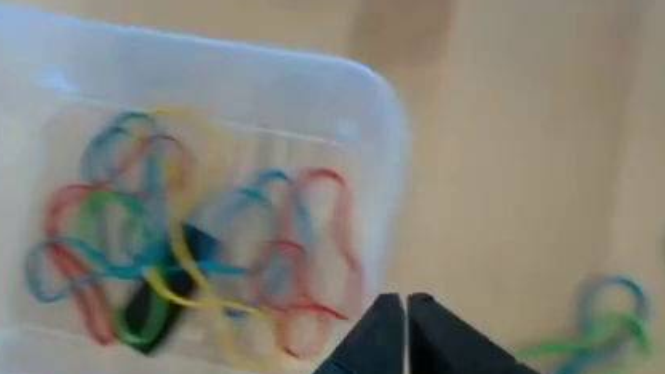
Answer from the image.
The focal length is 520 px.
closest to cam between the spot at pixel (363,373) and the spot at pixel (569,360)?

spot at pixel (363,373)

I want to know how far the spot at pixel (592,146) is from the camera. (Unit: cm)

24.8

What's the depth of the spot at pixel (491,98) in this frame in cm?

25.5

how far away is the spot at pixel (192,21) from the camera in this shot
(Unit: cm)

27.3

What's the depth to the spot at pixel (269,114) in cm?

26.2

